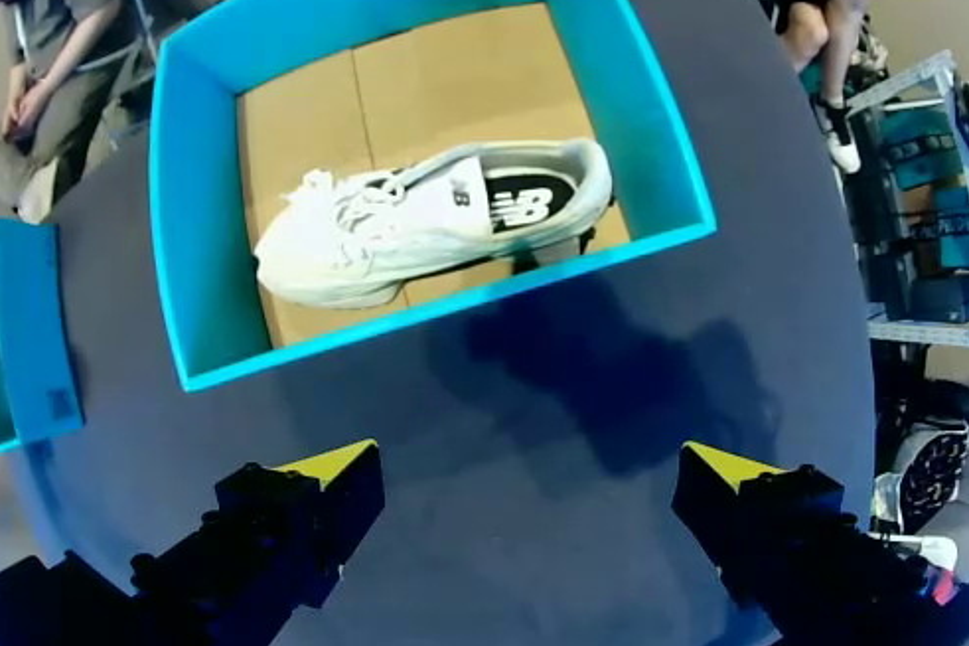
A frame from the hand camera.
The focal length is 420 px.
How far does the camera sit from the shoe at (437, 220)?
Answer: ~26.1 cm.
Can you estimate how wide the shoe at (437, 220) actually is?
Answer: ~7.7 cm.
